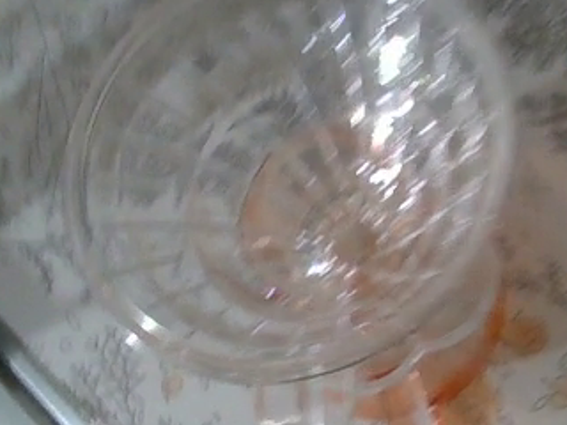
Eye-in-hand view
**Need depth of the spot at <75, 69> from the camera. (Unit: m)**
0.40 meters, roughly.

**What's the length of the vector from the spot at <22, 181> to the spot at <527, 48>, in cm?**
About 27 centimeters, straight-line.

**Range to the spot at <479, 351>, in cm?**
About 28 centimeters from the camera.

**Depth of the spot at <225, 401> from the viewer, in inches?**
The camera is 12 inches from the spot at <225, 401>.

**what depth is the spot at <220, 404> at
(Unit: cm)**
It's about 31 centimeters away.

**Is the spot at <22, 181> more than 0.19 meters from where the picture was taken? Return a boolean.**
true

